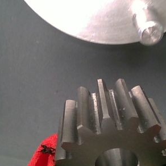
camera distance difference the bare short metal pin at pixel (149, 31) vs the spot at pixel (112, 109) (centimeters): 4.8
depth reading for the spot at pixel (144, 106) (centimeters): 7.7
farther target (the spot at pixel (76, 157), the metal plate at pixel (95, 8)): metal plate at pixel (95, 8)
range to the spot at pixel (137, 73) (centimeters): 17.0
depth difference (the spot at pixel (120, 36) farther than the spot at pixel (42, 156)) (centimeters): 6.8
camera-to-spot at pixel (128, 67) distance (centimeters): 16.8
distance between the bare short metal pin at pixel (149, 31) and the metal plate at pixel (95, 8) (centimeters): 3.7
